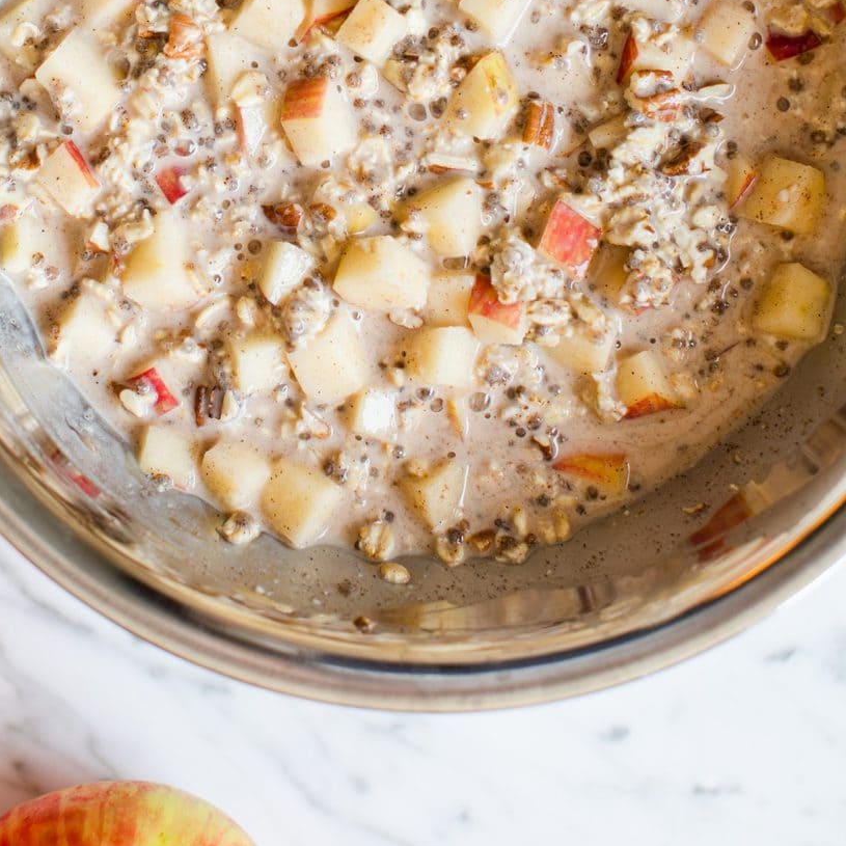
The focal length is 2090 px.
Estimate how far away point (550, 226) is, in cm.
42.3
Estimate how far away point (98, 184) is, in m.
0.426
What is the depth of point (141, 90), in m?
0.422
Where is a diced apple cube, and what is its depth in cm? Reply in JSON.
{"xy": [80, 80], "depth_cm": 42.5}
